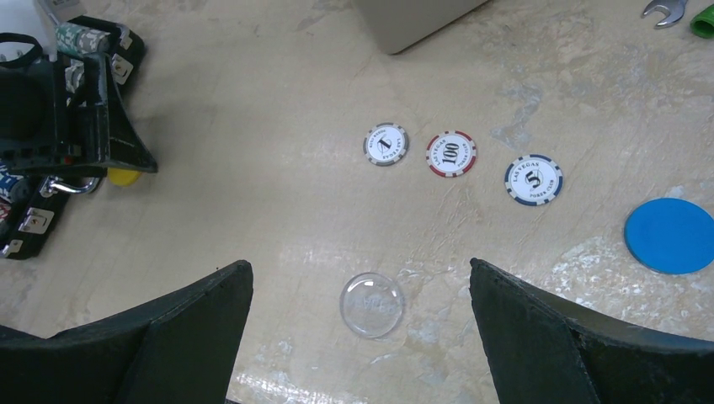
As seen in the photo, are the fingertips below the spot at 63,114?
Yes.
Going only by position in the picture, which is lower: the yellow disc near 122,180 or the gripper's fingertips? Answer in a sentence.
In the picture, the gripper's fingertips appear lower than the yellow disc near 122,180.
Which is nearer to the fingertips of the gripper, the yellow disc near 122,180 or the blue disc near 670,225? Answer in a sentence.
The blue disc is the closer one.
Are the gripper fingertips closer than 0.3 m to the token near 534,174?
Yes.
